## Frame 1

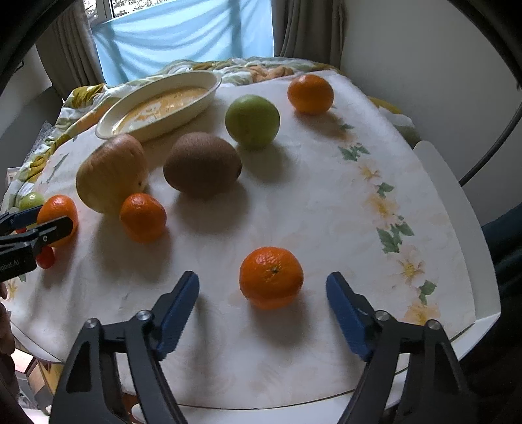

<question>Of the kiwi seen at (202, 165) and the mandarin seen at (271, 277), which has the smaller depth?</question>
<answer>The mandarin.</answer>
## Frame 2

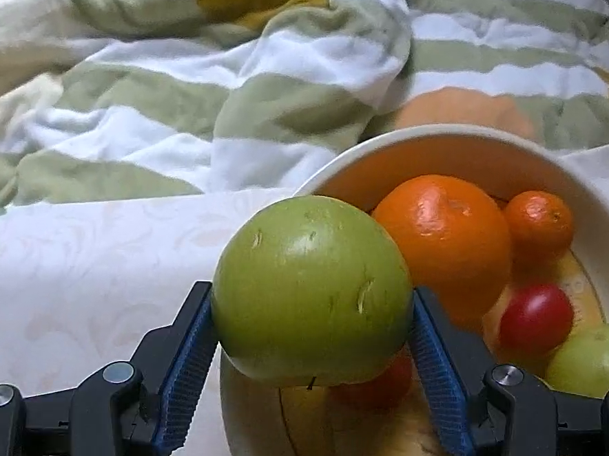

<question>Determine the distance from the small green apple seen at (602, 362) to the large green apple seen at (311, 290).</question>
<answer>0.120 m.</answer>
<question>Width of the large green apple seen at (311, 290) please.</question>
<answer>0.050 m.</answer>
